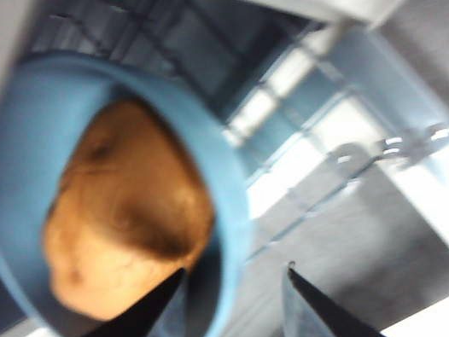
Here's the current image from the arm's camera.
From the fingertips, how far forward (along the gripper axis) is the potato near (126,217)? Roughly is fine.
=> Close to 0.01 metres.
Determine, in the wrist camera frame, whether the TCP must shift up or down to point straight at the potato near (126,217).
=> Up in the wrist-cam view.
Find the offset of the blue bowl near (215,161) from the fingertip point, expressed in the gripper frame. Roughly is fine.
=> 0.01 metres left, 0.04 metres up and 0.01 metres forward to reach the blue bowl near (215,161).
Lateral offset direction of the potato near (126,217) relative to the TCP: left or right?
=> Left, judging by the image.
